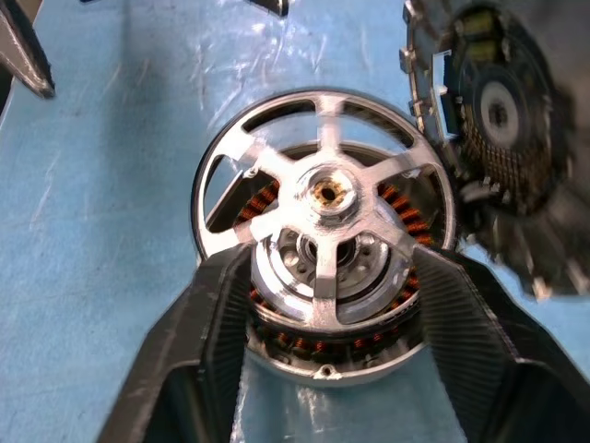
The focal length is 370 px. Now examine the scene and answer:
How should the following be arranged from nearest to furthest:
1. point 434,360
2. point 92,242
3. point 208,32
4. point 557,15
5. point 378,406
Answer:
point 557,15
point 434,360
point 378,406
point 92,242
point 208,32

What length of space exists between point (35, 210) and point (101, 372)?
0.315 feet

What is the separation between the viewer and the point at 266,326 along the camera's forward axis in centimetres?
10.9

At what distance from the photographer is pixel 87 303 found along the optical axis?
15.7 cm

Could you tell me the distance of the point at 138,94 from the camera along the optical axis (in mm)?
225

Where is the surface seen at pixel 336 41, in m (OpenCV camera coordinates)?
(0.031, -0.122, 0.238)

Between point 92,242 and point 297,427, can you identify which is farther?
point 92,242

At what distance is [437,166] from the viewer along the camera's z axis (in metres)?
0.115

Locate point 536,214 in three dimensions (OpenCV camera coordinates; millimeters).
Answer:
(57, -3, 84)

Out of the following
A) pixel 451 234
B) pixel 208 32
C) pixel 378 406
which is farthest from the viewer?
pixel 208 32

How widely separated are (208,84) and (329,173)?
0.151 metres

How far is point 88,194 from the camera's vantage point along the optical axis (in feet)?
0.617

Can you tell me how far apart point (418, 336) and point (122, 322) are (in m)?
0.117

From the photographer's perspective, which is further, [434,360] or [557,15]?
[434,360]

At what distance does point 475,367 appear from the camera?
2.71 inches

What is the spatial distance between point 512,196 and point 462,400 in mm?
53

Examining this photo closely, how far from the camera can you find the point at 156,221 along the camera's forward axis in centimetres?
17.6

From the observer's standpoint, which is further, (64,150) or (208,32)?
(208,32)

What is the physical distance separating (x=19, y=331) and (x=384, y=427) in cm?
15.2

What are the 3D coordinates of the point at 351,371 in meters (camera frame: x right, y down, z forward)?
(0.018, 0.043, 0.108)

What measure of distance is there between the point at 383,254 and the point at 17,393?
149 millimetres

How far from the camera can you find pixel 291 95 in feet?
0.388

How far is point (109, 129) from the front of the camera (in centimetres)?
21.2
